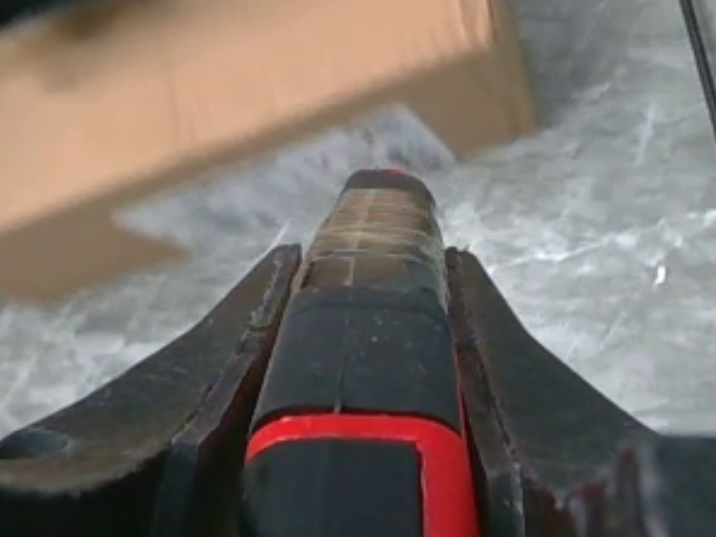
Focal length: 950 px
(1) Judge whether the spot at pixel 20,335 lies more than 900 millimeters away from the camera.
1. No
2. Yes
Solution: 1
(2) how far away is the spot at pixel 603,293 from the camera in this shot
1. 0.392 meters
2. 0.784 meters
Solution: 1
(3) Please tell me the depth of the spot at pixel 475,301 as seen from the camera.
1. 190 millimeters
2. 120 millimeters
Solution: 2
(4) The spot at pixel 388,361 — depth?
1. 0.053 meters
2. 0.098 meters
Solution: 2
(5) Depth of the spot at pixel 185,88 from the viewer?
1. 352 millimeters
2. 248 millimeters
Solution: 1
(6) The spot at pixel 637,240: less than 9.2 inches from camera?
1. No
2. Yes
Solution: 1
